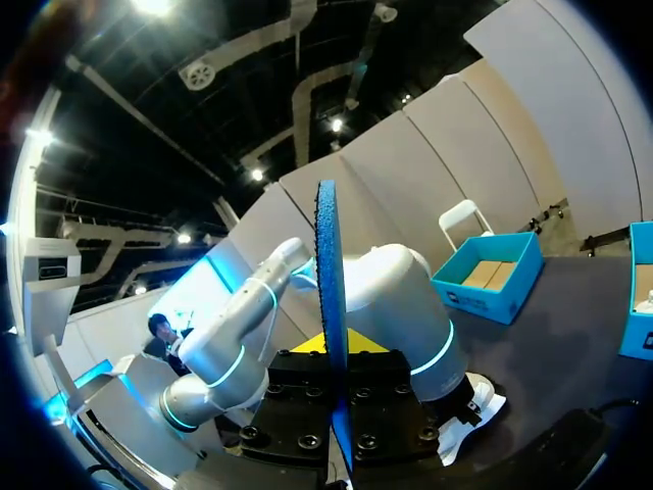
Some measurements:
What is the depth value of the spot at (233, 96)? about 2.89 m
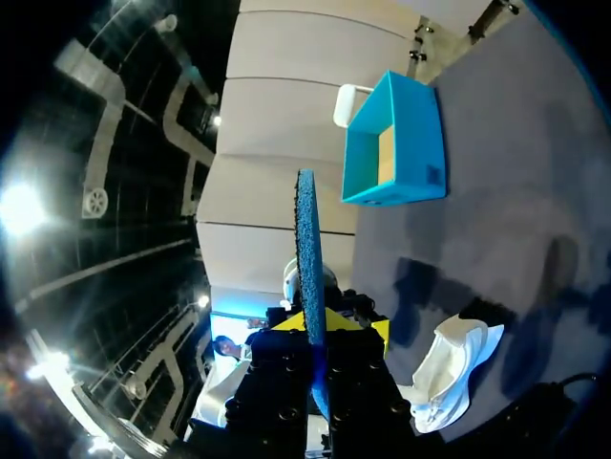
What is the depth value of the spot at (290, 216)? about 1.67 m
